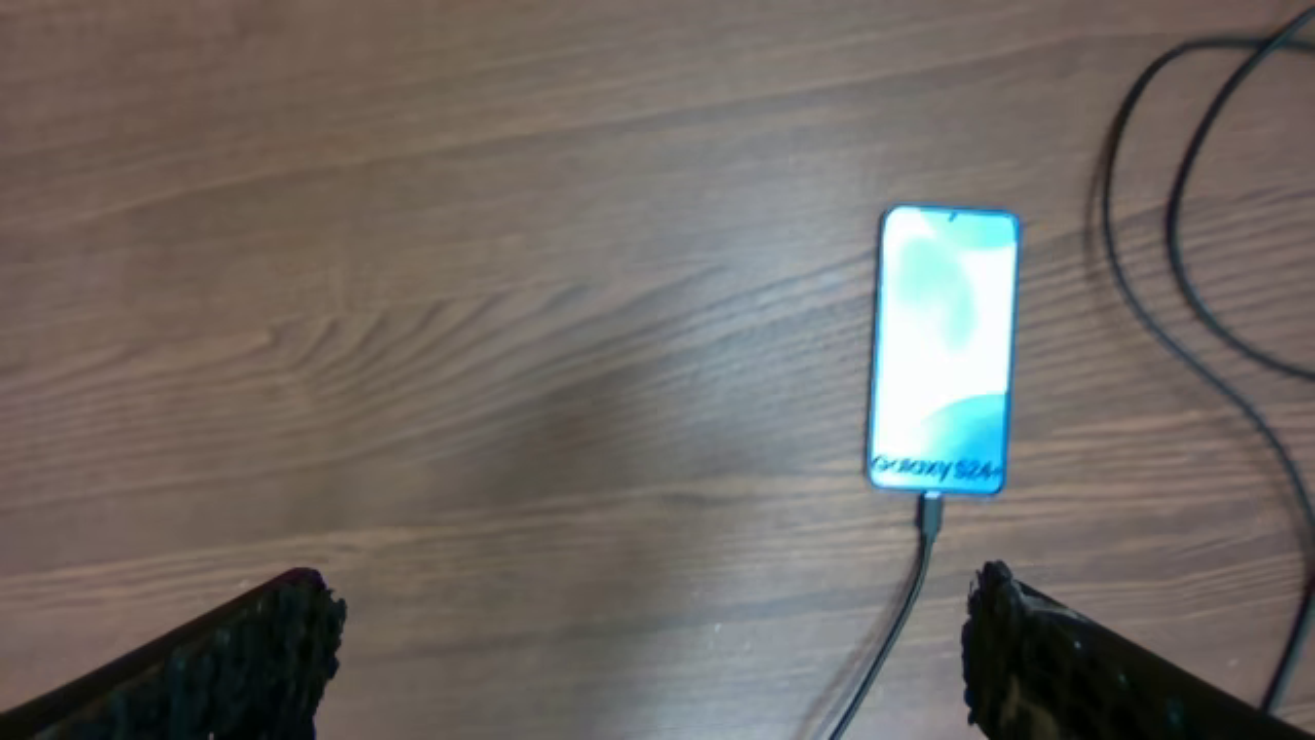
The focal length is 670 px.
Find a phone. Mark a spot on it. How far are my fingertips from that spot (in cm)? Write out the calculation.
Where the fingertips would meet: at (652, 607), depth ≈ 9.5 cm
Phone: at (948, 247), depth ≈ 37.1 cm
Ahead = object depth − fingertip depth = 37.1 − 9.5 = 27.6 cm
Right of the fingertips ≈ 16.2 cm
Down from the fingertips ≈ -10.3 cm
Straight-line distance = √(ahead² + right² + down²) = √(27.6² + 16.2² + (-10.3)²) = 33.6 cm
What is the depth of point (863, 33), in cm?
38.4
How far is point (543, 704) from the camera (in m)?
0.38
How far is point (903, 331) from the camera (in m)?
0.37
